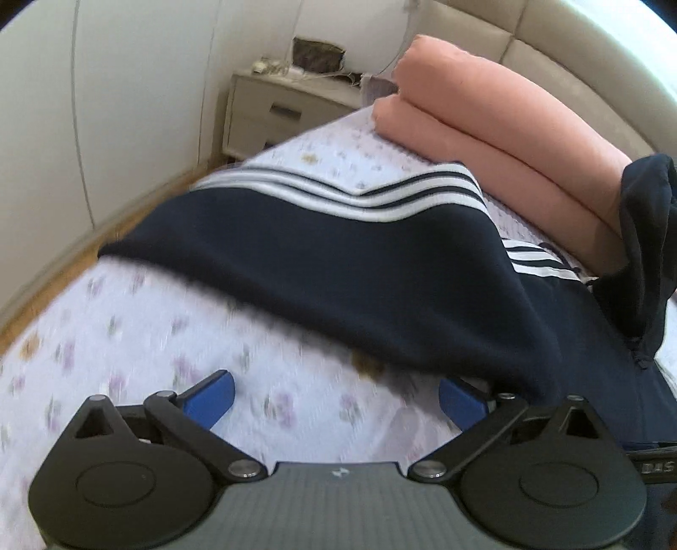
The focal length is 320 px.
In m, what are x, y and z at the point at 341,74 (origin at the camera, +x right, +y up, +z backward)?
(0.006, 0.890, -1.053)

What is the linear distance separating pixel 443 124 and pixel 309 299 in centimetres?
37.3

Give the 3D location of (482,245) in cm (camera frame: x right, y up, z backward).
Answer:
(10.3, 3.4, -20.7)

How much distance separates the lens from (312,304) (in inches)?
7.48

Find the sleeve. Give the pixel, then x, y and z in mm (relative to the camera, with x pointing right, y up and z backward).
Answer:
(317, 262), at (-15, 20, -212)

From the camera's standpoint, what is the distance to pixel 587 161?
1.055ft

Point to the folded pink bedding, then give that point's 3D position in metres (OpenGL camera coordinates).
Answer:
(487, 140), at (0.216, 0.224, -0.383)

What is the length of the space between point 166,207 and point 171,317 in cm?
12.0

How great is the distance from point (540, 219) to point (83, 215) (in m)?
1.179

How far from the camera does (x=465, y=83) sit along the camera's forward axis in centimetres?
34.5

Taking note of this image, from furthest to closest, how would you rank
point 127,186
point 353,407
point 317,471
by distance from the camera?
point 127,186 → point 353,407 → point 317,471

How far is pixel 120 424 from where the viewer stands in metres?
0.065

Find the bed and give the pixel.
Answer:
(127, 339)

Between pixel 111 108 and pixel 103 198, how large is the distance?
0.312m

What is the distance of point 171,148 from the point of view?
0.953 meters

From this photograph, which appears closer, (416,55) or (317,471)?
(317,471)

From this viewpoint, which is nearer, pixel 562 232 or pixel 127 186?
pixel 562 232

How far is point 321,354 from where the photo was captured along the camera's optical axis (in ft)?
0.592

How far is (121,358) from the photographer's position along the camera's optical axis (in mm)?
140

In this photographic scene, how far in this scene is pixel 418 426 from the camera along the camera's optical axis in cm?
16.7
